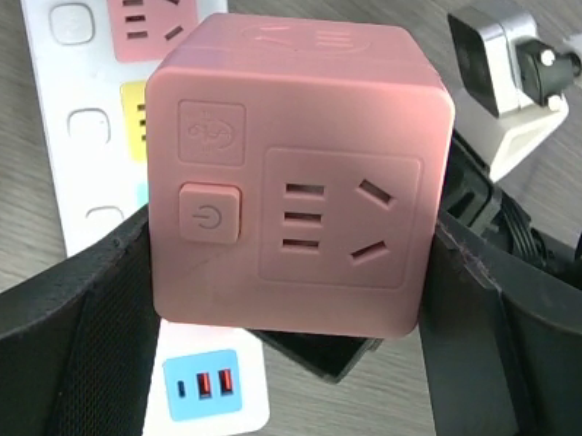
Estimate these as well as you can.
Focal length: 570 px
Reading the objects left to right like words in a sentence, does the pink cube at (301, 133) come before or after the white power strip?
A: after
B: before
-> A
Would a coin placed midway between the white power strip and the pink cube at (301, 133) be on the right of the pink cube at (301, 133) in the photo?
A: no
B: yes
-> A
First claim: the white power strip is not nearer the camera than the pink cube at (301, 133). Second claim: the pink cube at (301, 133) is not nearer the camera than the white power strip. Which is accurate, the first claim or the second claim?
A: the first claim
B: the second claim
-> A
